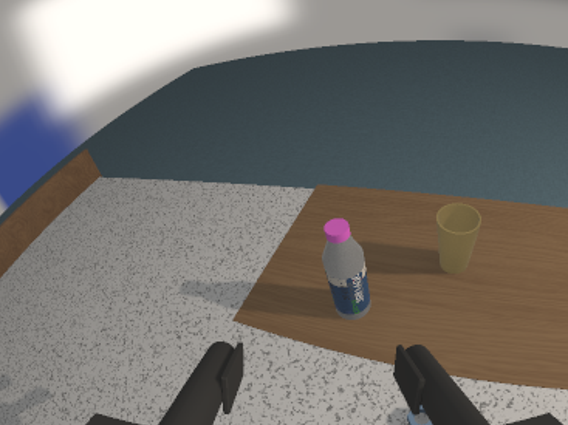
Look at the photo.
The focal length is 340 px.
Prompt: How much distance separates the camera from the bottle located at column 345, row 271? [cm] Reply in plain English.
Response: Approximately 41.3 cm.

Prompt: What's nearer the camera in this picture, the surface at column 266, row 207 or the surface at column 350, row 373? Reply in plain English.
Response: Pretty sure it's the surface at column 350, row 373.

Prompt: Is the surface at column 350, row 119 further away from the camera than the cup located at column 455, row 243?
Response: yes

